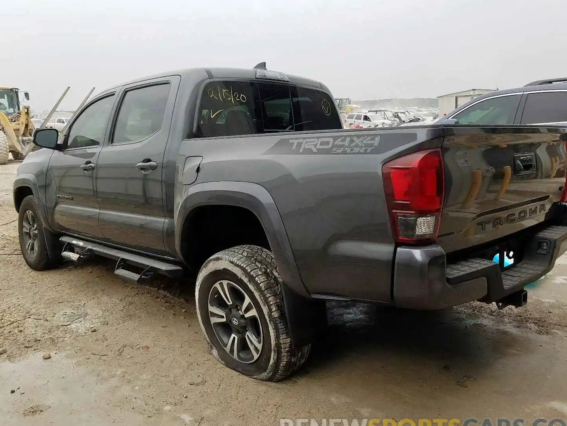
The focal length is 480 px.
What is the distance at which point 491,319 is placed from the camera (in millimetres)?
3519

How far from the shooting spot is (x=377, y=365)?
295cm

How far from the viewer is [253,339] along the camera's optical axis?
2772 millimetres

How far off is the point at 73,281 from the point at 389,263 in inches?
144

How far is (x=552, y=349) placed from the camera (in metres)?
3.03

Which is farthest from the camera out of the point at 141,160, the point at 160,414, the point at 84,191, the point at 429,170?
the point at 84,191

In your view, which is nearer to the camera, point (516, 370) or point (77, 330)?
point (516, 370)

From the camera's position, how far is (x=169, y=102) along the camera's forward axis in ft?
10.9

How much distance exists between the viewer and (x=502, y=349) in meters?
3.06

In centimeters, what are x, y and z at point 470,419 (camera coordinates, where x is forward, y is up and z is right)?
(237, -102, 92)

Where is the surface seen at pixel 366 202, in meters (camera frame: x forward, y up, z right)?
(2.15, 0.05, 0.37)

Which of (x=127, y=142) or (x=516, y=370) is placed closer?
(x=516, y=370)

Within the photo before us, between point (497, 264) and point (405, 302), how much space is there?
532 mm

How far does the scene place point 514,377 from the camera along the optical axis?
107 inches

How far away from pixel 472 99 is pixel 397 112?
76.1ft

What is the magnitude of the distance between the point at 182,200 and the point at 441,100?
3312cm

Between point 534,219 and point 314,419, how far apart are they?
1.71 meters

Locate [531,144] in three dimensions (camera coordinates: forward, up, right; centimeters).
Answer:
(266, 38, 137)

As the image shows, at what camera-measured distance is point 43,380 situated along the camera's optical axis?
289 cm

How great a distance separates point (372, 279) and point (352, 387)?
84cm

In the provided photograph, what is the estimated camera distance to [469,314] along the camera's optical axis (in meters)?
3.63

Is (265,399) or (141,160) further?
(141,160)

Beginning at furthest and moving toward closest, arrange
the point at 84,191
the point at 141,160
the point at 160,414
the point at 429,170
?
the point at 84,191 > the point at 141,160 > the point at 160,414 > the point at 429,170
